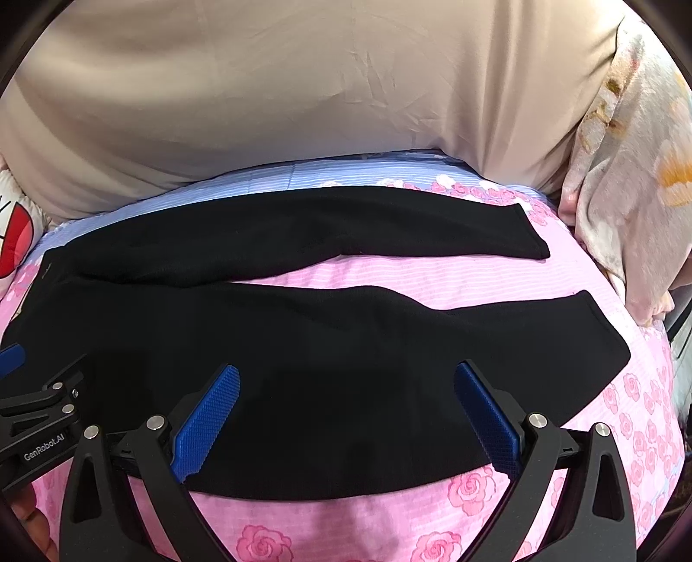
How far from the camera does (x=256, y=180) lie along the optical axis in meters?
0.409

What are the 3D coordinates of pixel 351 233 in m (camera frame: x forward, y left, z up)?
(0.270, -0.004, 0.059)

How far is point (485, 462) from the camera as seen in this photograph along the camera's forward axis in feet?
0.440

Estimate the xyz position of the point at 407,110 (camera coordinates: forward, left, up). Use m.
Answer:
(0.356, -0.098, 0.296)

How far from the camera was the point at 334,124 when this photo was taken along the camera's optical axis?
1.163ft

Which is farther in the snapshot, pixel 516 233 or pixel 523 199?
pixel 523 199

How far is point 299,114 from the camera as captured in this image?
32.0 centimetres

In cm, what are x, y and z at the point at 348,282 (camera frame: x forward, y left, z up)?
(25.7, 0.0, 0.9)

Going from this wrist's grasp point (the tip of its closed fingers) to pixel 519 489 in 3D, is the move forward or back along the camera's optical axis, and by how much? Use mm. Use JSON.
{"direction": "back", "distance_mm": 91}

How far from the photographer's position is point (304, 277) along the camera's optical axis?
0.259 metres

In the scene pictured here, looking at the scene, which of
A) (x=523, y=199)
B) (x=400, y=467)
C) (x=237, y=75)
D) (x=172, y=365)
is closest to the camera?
(x=400, y=467)

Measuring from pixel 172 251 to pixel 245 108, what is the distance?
0.222 metres

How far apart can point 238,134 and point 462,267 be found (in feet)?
1.189

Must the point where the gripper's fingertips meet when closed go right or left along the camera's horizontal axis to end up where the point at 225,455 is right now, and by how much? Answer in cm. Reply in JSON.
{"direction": "left", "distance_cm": 7.9}

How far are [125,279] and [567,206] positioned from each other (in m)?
0.698

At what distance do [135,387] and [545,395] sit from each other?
33.7 cm

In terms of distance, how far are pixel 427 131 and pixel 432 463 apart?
1.617 feet

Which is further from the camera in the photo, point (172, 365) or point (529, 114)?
point (529, 114)

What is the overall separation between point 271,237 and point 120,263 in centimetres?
18.9

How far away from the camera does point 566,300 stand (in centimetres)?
24.6

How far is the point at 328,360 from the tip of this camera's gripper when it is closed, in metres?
0.065

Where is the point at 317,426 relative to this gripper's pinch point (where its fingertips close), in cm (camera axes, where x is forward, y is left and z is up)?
(2.6, 2.0, -5.0)

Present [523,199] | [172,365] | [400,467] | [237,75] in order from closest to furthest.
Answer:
[400,467], [172,365], [237,75], [523,199]

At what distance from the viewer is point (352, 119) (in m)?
0.352

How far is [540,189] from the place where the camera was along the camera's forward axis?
0.450 m

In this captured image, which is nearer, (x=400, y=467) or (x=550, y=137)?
(x=400, y=467)

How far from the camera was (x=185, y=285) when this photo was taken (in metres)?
0.235
